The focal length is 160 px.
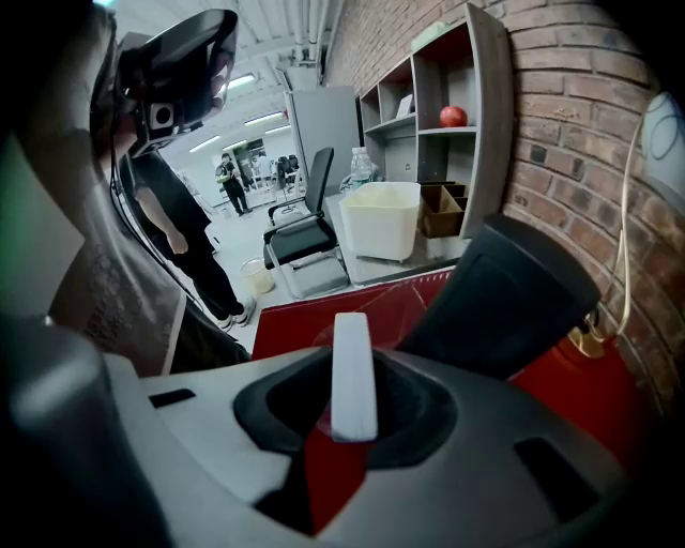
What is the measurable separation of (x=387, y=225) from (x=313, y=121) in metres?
1.383

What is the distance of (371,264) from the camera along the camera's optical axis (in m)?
0.349

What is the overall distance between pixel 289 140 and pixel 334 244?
432.2 centimetres

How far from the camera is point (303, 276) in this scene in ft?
4.787

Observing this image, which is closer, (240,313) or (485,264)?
(485,264)

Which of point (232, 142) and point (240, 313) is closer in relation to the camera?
point (240, 313)

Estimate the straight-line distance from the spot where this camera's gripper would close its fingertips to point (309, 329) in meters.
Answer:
0.131

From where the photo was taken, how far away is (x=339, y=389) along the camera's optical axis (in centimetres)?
6.3

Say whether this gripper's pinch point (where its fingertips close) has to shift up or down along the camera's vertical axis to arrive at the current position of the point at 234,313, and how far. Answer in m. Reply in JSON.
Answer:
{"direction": "down", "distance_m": 0.282}

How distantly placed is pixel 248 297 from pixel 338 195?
1141 mm

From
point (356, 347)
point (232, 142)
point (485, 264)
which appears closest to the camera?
point (485, 264)

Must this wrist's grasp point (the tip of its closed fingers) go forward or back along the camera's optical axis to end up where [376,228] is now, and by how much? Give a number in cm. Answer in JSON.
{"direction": "forward", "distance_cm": 18.1}

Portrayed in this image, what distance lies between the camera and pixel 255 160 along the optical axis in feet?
11.417

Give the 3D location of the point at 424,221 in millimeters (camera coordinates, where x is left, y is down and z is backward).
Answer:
(-205, -130, -401)

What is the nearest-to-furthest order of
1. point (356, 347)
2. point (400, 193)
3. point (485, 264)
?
point (485, 264) → point (356, 347) → point (400, 193)

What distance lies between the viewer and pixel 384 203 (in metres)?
0.418

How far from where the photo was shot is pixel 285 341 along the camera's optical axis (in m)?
0.212

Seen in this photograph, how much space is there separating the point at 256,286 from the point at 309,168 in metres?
1.128

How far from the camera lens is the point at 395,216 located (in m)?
0.258

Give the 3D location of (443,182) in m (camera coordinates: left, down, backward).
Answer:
(-0.317, -0.289, -0.451)

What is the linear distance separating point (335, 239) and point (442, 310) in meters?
1.001

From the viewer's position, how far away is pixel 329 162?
0.750m

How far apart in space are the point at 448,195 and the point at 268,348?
21.83 inches

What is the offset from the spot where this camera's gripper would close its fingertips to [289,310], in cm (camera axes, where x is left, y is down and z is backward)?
(8.8, 1.4, -14.1)

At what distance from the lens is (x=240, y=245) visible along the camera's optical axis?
2.171 meters

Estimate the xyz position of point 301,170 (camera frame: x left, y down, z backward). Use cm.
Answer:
(40.8, -86.2, -124.8)

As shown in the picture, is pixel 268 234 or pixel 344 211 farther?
pixel 268 234
